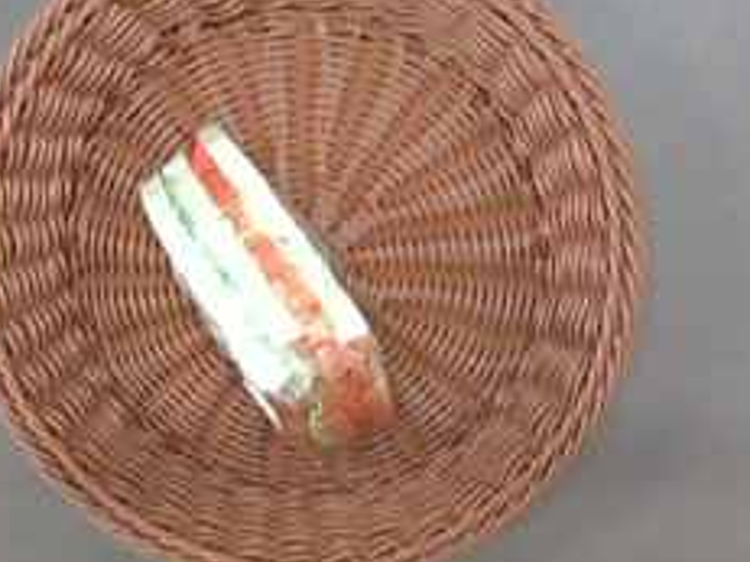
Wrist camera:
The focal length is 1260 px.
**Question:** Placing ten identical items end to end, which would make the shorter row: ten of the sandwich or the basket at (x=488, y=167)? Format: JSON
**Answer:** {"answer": "the sandwich"}

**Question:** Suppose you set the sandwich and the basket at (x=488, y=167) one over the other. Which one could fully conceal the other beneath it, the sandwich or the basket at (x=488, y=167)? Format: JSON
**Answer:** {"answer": "the basket"}

